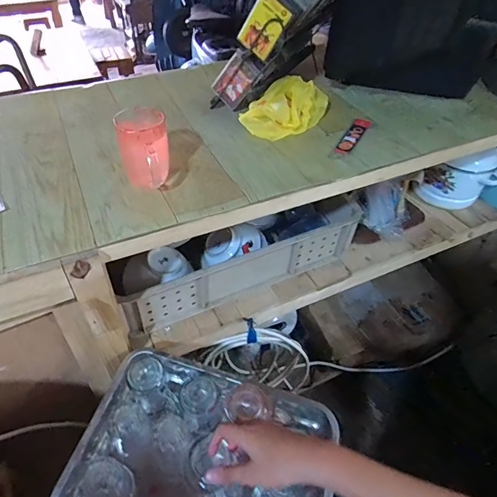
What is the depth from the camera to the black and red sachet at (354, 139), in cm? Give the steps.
Edges: (365, 119), (339, 154)
Actual size across the line of sight ≈ 9.0 cm
Size in pixels = sqrt((365 - 339)^2 + (154 - 119)^2) = 44 px
Focal length ≈ 380 px
Depth = focal length * actual size / size in pixels = 380 * 9.0 / 44 = 77.7 cm
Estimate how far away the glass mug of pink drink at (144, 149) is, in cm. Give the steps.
Edges: (137, 108), (152, 190)
Actual size across the line of sight ≈ 13.6 cm
Size in pixels = sqrt((152 - 137)^2 + (190 - 108)^2) = 83 px
Depth = focal length * actual size / size in pixels = 380 * 13.6 / 83 = 62.3 cm
